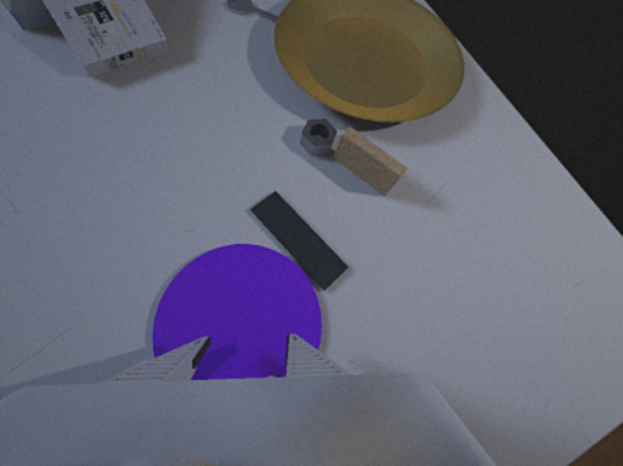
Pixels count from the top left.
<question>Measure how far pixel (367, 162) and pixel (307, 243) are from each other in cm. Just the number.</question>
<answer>7.4</answer>
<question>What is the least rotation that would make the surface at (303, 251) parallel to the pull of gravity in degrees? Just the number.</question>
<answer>90</answer>
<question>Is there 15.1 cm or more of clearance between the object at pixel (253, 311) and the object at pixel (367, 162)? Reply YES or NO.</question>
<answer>NO</answer>
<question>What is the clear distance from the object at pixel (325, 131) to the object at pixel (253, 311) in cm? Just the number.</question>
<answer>8.6</answer>
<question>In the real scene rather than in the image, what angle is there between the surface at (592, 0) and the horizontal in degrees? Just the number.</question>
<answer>90</answer>
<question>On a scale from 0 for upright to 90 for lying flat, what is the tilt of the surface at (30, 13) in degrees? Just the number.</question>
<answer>0</answer>
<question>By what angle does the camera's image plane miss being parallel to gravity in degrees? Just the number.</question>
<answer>68</answer>
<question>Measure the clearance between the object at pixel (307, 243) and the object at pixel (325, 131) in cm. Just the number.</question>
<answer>4.5</answer>
